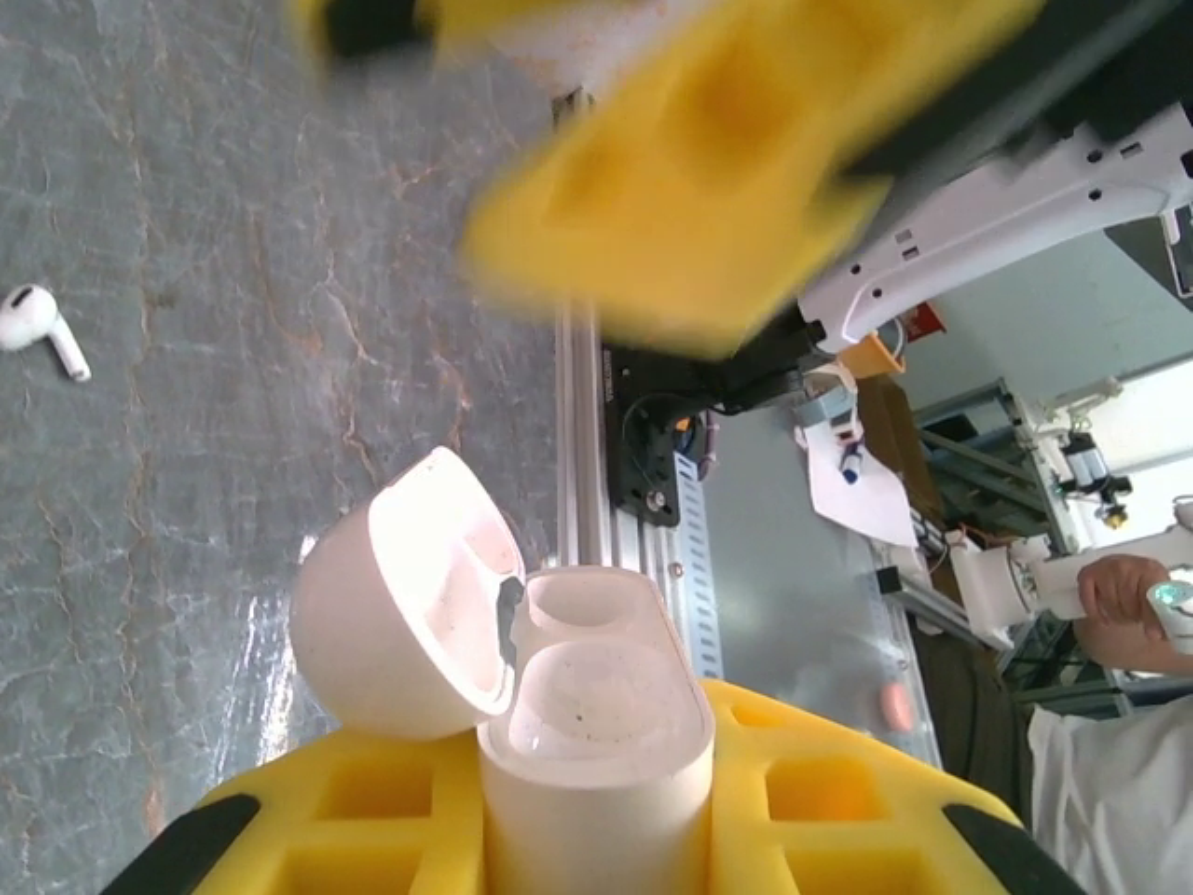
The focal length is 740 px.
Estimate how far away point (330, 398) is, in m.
0.331
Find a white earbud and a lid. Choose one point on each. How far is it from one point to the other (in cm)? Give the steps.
White earbud: at (30, 317), depth ≈ 23.3 cm
Lid: at (407, 592), depth ≈ 5.8 cm
Offset in the image plane ≈ 17.3 cm
Depth offset = 23.3 - 5.8 = 17.5 cm
Total distance = √(offset in the image plane² + depth offset²) = √(17.3² + 17.5²) = 24.6 cm
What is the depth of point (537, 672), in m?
0.073
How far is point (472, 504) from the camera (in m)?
0.091
